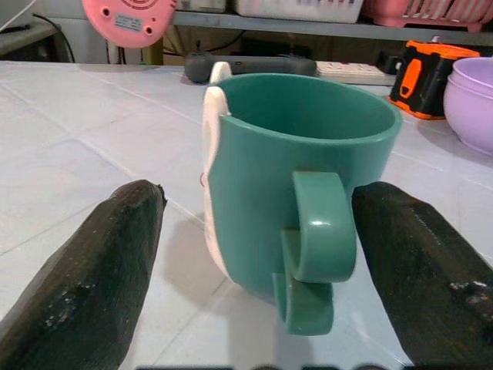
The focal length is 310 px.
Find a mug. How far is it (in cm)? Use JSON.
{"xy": [293, 140], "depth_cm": 9.9}
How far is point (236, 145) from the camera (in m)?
0.111
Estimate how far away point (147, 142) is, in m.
0.298
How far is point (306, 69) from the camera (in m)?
0.480
